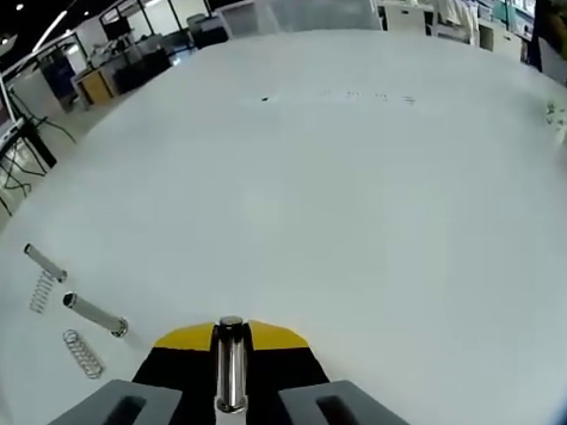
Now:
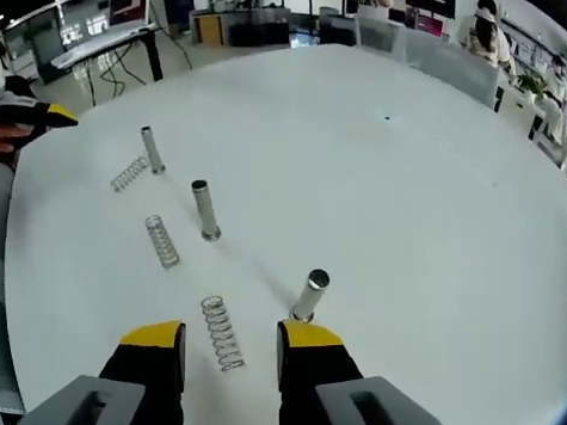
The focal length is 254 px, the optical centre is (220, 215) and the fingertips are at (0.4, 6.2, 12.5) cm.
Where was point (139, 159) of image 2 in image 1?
[43, 273]
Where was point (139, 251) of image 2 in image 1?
[67, 369]
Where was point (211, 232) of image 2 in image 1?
[117, 329]
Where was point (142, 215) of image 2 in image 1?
[61, 332]
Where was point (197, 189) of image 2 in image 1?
[69, 304]
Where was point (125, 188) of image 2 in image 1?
[43, 306]
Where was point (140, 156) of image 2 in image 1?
[42, 271]
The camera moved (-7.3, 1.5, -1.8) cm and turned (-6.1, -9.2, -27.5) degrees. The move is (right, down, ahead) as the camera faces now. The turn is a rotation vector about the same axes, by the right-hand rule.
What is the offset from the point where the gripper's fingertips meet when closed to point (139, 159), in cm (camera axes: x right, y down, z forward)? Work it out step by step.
In image 1: (43, 273)
Lens distortion: too large to triangulate
Estimated depth ~ 29.4 cm
Right of the camera ~ -10.0 cm
Down from the camera ~ -6.9 cm
From the fingertips = (right, down, depth) - fingertips = (-10.0, -6.9, 29.4) - (0.4, 6.2, 12.5) = (-10.4, -13.1, 16.9) cm
Between the fingers? no
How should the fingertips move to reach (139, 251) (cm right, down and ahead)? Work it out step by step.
In image 1: (67, 369)
Lens distortion: too large to triangulate
Estimated depth ~ 21.3 cm
Right of the camera ~ -7.2 cm
Down from the camera ~ 3.1 cm
From the fingertips = (right, down, depth) - fingertips = (-7.2, 3.1, 21.3) - (0.4, 6.2, 12.5) = (-7.6, -3.1, 8.8) cm
Between the fingers? no
